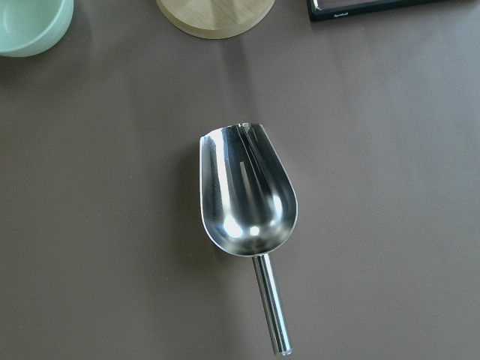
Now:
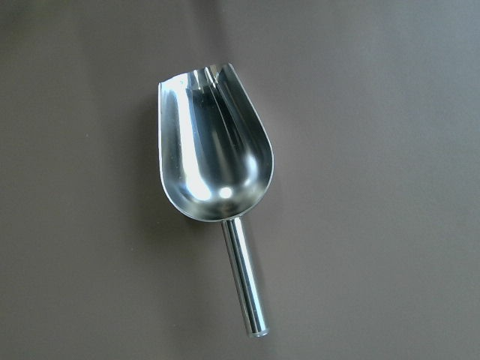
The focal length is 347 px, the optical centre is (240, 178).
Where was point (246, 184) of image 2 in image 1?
[271, 224]
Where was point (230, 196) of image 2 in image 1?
[258, 233]
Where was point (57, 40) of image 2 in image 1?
[108, 94]
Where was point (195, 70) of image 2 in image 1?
[229, 126]
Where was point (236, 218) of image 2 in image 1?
[265, 254]
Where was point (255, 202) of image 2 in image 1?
[281, 240]
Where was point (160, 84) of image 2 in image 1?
[201, 138]
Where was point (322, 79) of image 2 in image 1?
[334, 138]
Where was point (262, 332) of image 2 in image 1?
[287, 351]
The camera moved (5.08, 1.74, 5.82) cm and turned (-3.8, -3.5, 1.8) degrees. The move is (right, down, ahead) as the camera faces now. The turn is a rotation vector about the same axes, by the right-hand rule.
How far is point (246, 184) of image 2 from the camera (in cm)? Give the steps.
Match in image 1: (271, 224)
Lens distortion: small
With the camera's turn undone = (271, 224) rotated by (3.8, 3.5, -1.8) degrees = (293, 200)
Shift in x = 293 - 246 = 47 px
Pixels from centre = 293 - 240 = 53 px
Depth = (focal length · move right - pixels from centre · move ahead) / shift = (347 · 5.08 - 53 · 5.82) / 47 = (1762.76 - 308.46) / 47 = 1454.3 / 47 = 30.9 cm
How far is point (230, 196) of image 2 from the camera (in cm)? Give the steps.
Match in image 1: (258, 233)
Lens distortion: small
With the camera's turn undone = (258, 233) rotated by (3.8, 3.5, -1.8) degrees = (280, 209)
Shift in x = 280 - 230 = 50 px
Pixels from centre = 280 - 240 = 40 px
Depth = (focal length · move right - pixels from centre · move ahead) / shift = (347 · 5.08 - 40 · 5.82) / 50 = (1762.76 - 232.8) / 50 = 1529.96 / 50 = 30.6 cm
